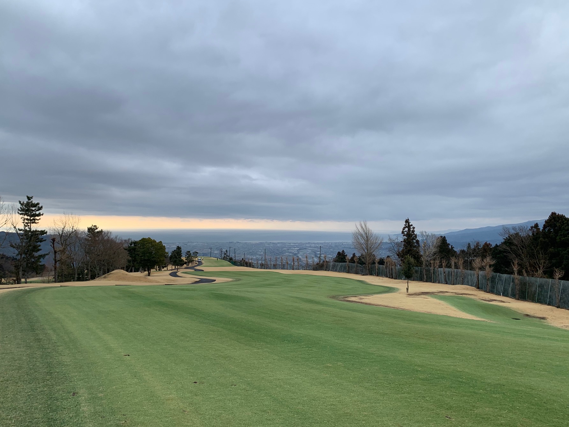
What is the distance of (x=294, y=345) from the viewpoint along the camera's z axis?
9.67 m

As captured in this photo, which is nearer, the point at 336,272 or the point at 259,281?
the point at 259,281

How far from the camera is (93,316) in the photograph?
1383 cm

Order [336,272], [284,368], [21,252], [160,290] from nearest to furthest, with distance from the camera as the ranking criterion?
[284,368], [160,290], [21,252], [336,272]

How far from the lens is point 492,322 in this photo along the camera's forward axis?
16844mm

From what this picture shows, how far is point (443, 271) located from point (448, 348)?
141ft

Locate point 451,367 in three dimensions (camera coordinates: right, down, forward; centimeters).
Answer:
(356, 328, 778)

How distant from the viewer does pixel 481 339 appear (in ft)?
35.0

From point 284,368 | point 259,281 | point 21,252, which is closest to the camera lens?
point 284,368

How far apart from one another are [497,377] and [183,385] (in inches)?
237

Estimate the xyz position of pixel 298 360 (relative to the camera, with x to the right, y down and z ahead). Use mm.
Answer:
(316, 3384, 8310)

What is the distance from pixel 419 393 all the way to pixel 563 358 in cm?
502

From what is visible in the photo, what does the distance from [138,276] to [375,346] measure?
4295 centimetres

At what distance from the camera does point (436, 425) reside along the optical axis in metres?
5.15

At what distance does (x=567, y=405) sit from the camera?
19.3ft

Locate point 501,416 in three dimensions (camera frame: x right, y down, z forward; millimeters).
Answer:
(3201, 3005, 5408)

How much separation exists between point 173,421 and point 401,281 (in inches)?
2047

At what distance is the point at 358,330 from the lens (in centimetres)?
1165

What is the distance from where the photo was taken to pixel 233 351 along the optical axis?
9.11 meters

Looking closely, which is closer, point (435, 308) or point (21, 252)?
point (435, 308)

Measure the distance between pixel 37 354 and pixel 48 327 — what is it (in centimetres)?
354

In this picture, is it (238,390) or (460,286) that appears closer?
(238,390)

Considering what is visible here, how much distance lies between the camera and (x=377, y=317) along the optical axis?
14852 mm
